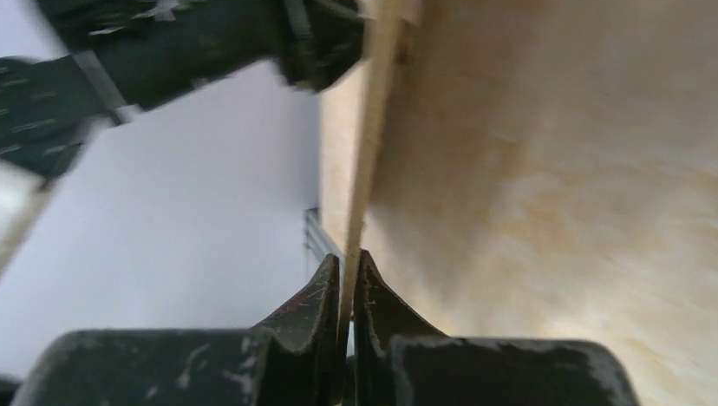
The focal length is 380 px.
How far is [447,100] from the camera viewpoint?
0.925 ft

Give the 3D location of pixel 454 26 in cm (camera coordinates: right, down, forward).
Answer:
(6.7, -12.3, 26.1)

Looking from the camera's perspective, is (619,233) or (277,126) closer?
(619,233)

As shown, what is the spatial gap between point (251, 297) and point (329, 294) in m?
0.634

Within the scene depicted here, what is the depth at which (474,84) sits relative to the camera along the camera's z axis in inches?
10.03

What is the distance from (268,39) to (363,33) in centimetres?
7.6

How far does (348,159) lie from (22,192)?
308mm

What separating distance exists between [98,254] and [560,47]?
597mm

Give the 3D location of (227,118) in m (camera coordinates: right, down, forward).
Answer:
(-0.183, -0.118, 0.520)

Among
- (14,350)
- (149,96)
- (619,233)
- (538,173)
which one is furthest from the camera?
(14,350)

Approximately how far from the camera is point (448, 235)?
0.311m

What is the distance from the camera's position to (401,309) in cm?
8.7

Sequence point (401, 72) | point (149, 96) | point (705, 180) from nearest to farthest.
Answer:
point (705, 180), point (149, 96), point (401, 72)

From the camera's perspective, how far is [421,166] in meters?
0.328

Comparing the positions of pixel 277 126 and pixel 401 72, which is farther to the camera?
pixel 277 126

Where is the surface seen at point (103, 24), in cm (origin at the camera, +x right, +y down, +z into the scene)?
(-15.5, -10.8, 22.4)

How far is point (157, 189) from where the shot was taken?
0.522m

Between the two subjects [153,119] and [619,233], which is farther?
[153,119]

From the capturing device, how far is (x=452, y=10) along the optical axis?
0.260 m

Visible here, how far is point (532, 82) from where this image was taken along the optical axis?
0.215 m

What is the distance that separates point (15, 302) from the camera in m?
0.499

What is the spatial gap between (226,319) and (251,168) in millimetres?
298

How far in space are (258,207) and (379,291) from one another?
0.538m
